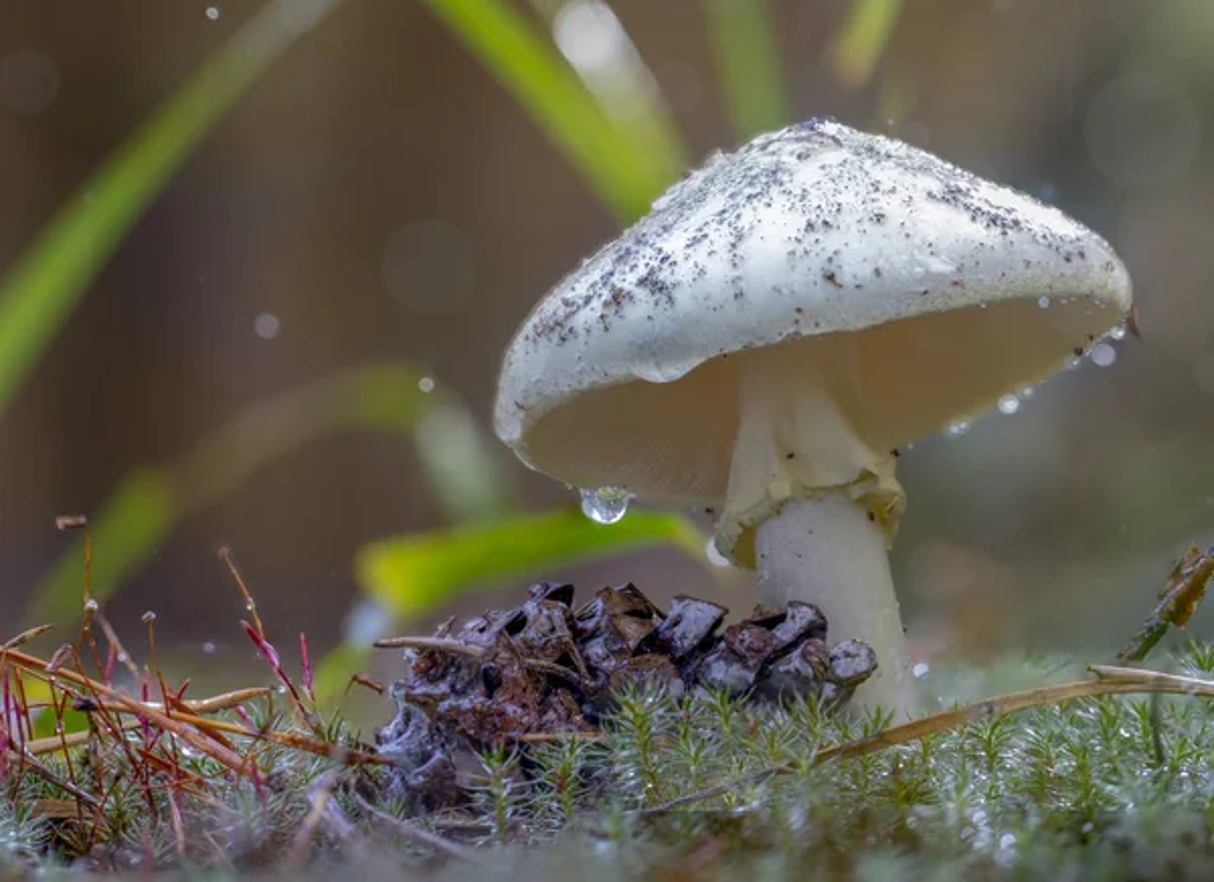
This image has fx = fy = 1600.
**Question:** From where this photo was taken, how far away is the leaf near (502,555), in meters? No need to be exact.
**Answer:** About 0.21 m

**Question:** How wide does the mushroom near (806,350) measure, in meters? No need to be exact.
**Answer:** About 0.06 m

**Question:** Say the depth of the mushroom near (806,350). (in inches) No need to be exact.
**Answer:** About 7 in

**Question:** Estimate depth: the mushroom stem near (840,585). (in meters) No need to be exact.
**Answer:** About 0.17 m

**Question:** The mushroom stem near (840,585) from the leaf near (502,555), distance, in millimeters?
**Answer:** About 58 mm

